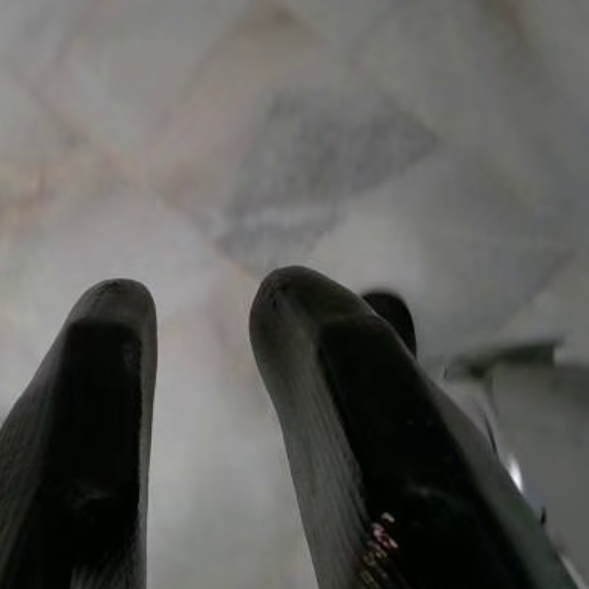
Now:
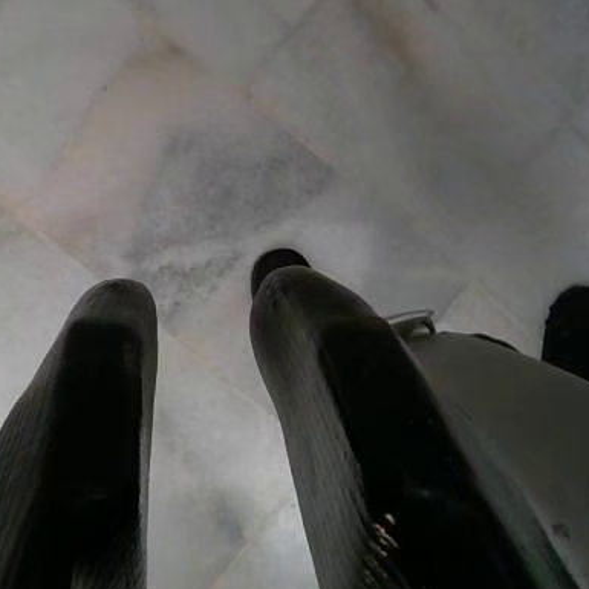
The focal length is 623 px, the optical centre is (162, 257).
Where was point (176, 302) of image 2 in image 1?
[273, 260]
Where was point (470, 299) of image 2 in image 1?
[575, 271]
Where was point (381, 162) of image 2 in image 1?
[487, 131]
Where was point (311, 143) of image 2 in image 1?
[416, 109]
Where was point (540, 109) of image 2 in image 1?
out of view
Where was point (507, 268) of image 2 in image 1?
out of view
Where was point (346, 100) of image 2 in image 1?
[453, 68]
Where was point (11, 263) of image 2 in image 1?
[115, 215]
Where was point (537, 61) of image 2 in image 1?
out of view
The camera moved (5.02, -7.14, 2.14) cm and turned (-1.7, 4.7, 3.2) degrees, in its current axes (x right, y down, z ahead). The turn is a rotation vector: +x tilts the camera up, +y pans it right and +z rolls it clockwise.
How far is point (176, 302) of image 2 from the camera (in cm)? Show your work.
Match in image 1: (273, 260)
Lens distortion: small
With the camera's turn undone = (273, 260) rotated by (1.7, -4.7, -3.2) degrees = (220, 237)
Shift in y = 237 - 302 = -65 px
Pixels from centre = 237 - 257 = -20 px
Depth = (focal length * move down - pixels from centre * move ahead) / shift = (623 * (-7.14) - (-20) * 2.14) / (-65) = (-4448.22 - (-42.8)) / (-65) = -4405.42 / (-65) = 67.8 cm
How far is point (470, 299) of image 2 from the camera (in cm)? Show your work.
Match in image 1: (575, 271)
Lens distortion: small
With the camera's turn undone = (575, 271) rotated by (1.7, -4.7, -3.2) degrees = (505, 232)
Shift in y = 232 - 299 = -67 px
Pixels from centre = 232 - 257 = -25 px
Depth = (focal length * move down - pixels from centre * move ahead) / shift = (623 * (-7.14) - (-25) * 2.14) / (-67) = (-4448.22 - (-53.5)) / (-67) = -4394.72 / (-67) = 65.6 cm
